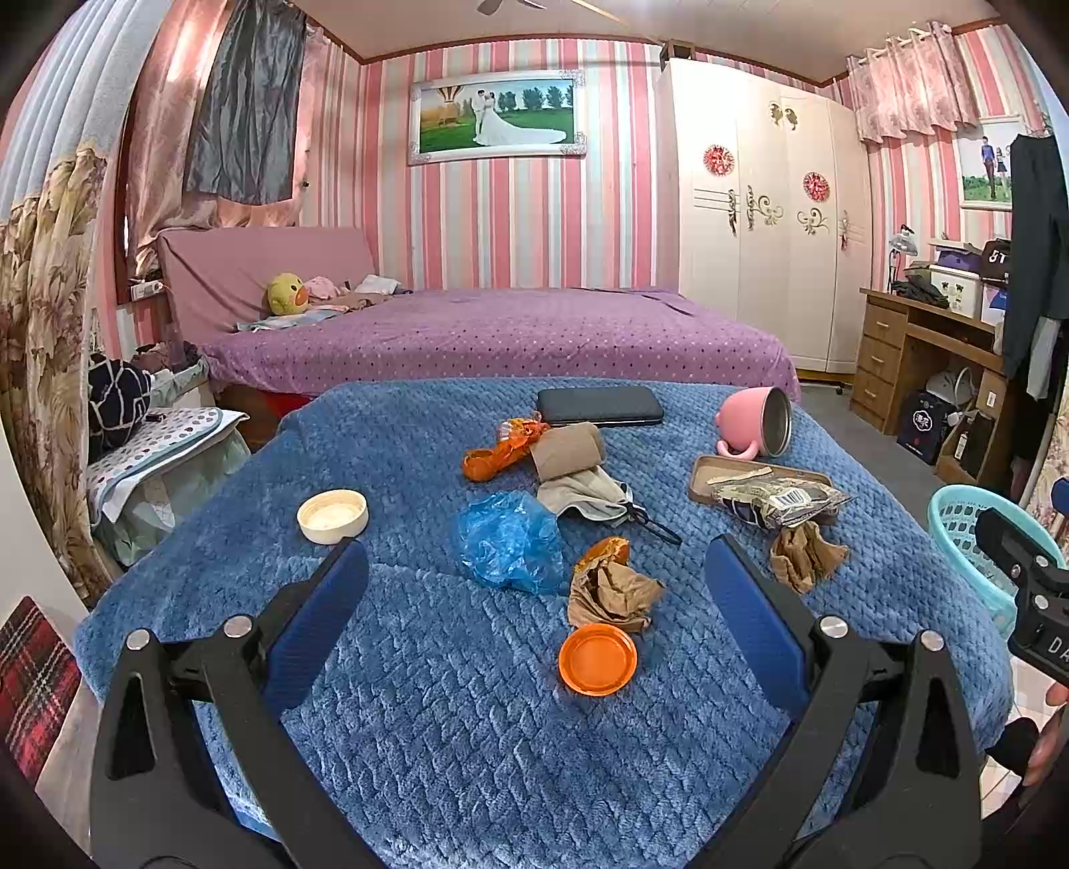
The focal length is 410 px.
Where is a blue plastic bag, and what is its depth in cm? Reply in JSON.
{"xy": [506, 538], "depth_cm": 24.0}
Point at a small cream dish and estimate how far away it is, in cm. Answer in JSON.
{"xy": [335, 514], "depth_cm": 31.2}
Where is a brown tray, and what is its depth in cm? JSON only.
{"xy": [707, 466], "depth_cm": 39.5}
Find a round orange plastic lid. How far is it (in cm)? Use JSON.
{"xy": [599, 659], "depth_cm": 19.0}
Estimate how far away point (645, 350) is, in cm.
110.0
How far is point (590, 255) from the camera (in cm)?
285.9
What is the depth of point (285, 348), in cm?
120.5
